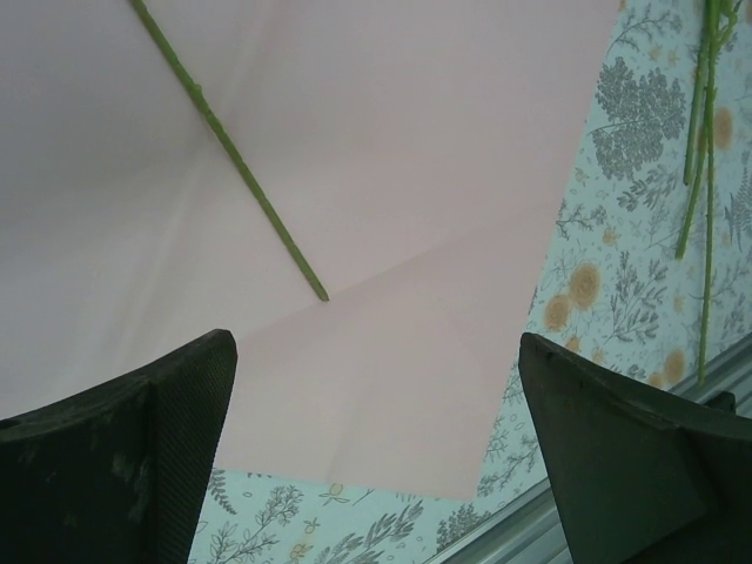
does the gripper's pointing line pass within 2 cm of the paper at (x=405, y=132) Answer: nope
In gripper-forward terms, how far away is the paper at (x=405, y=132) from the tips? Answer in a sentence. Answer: Along the gripper's pointing direction, the paper at (x=405, y=132) lies ahead of the fingertips by 7.2 in.
